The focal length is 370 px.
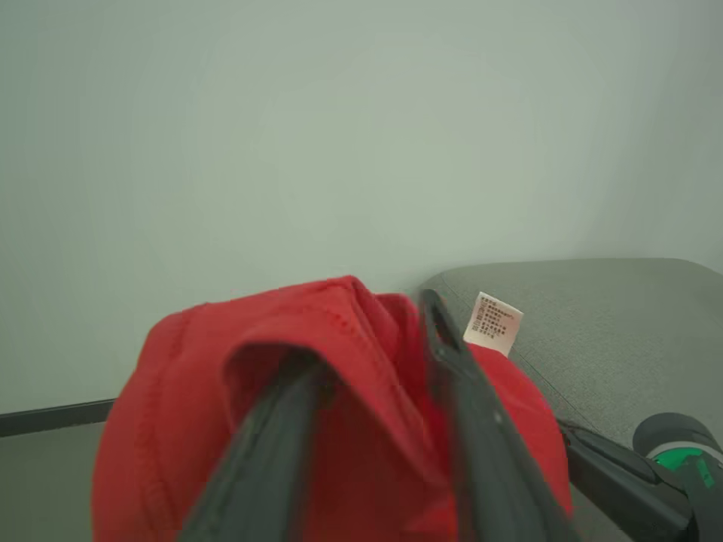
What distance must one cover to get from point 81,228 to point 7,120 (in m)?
0.146

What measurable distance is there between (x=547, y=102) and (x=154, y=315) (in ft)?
2.649

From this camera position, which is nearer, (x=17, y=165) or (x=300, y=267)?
(x=17, y=165)

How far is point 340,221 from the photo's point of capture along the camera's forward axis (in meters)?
0.658

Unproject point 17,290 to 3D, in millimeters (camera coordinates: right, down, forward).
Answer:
(-479, 26, 506)

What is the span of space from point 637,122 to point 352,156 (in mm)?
694

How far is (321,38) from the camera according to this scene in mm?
506

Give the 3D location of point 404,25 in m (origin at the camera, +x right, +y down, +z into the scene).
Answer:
(0.064, -0.357, 0.536)

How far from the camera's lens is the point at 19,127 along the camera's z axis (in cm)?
42.5

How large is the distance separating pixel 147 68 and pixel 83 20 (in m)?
0.072

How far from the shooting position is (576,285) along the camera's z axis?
0.705m

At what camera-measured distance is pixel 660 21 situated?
0.692m

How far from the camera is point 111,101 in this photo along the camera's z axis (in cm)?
44.9

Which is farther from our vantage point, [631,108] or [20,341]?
[631,108]

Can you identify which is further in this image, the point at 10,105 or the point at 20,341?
the point at 20,341

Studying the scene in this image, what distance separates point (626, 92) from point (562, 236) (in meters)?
0.341

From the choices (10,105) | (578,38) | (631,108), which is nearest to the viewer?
(10,105)

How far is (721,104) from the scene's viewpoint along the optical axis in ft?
2.935

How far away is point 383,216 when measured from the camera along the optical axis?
2.248 feet

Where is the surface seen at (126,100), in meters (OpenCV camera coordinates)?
(-0.287, -0.209, 0.455)

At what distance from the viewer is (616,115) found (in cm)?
77.4

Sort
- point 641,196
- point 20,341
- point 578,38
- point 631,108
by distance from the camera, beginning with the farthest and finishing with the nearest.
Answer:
point 641,196, point 631,108, point 578,38, point 20,341

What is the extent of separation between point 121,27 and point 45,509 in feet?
2.189
